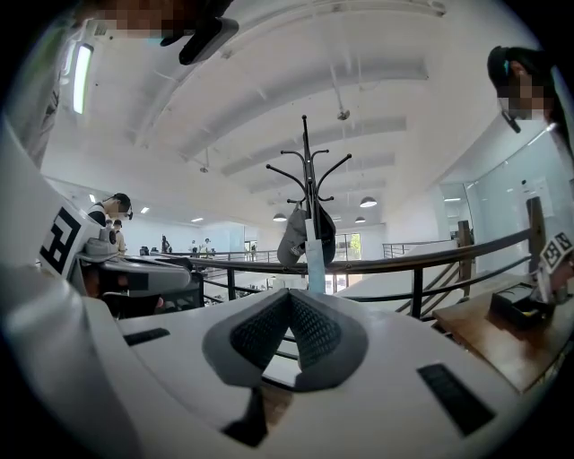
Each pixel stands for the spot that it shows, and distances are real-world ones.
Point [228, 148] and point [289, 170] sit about 2.09 meters from each other.
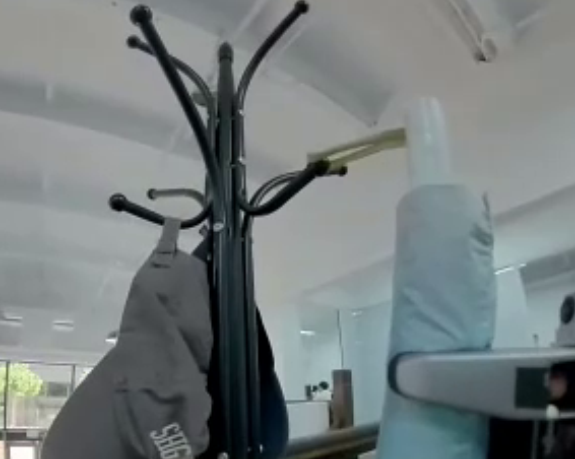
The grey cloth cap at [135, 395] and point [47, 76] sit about 3.45 meters from each other.
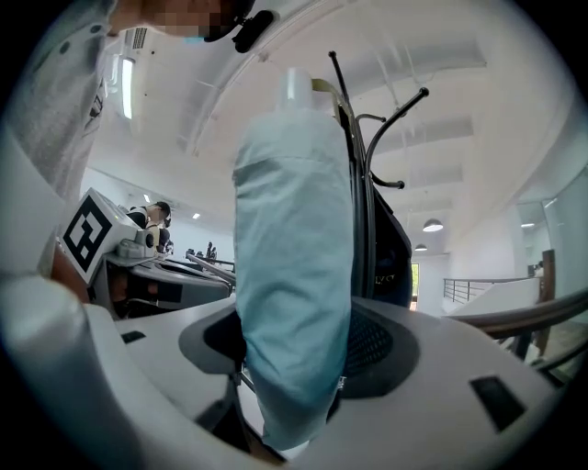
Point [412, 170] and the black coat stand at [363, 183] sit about 4.05 meters from each other.
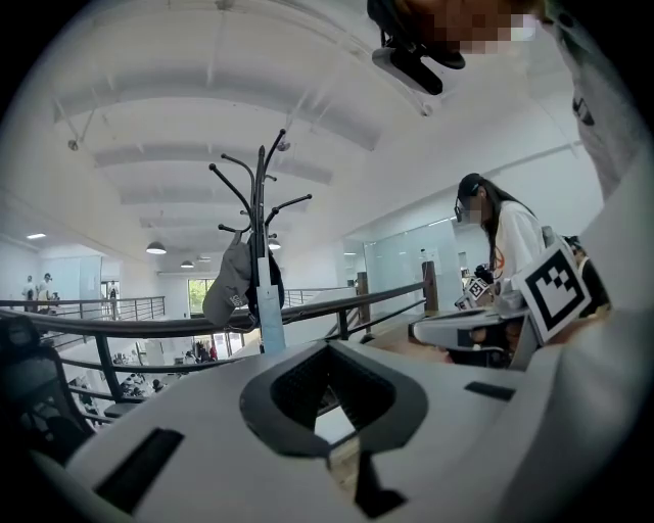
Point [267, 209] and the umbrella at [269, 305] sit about 4.87 meters from each other.
